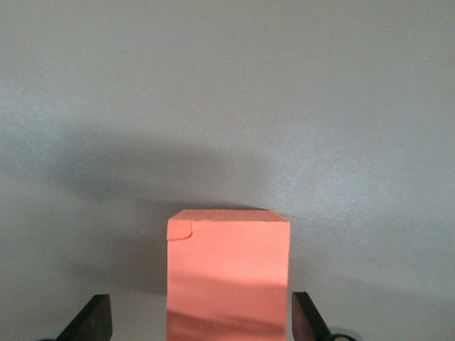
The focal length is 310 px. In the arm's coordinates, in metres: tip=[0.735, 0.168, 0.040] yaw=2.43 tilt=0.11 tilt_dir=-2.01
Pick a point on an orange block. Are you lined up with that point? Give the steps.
Orange block: at (229, 275)
Where the gripper would land: (202, 296)
Offset right in the image: about 0.015 m
Offset up in the image: about 0.015 m
Image right, in the arm's axes = (cos(yaw), sin(yaw)) = (cos(2.43), sin(2.43)) = (-0.757, 0.653)
Image up, in the arm's axes = (-sin(yaw), cos(yaw)) = (-0.653, -0.757)
Move = offset right * image right + offset up * image up = 0.015 * (-0.757, 0.653) + 0.015 * (-0.653, -0.757) = (-0.021, -0.002) m
Target = tip + move = (0.735, 0.168) + (-0.021, -0.002) = (0.714, 0.166) m
Length of the move = sqrt((-0.021)^2 + (-0.002)^2) = 0.021 m
Lined up (within 0.02 m)? 0.021 >= 0.02, so no
